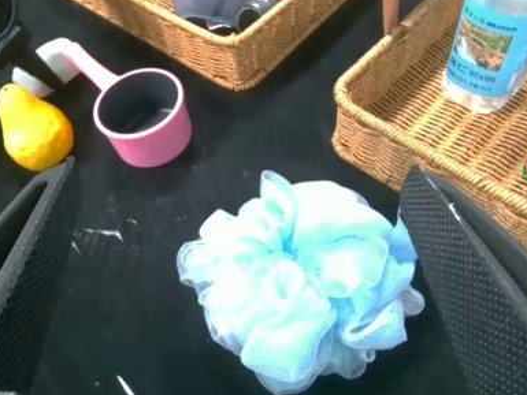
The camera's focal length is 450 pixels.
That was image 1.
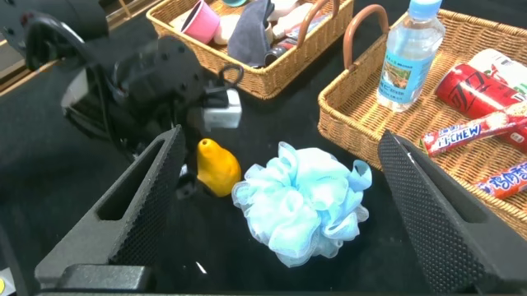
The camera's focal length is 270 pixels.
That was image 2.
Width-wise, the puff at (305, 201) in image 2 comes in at 12.4cm.
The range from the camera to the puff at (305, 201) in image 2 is 28.3cm.
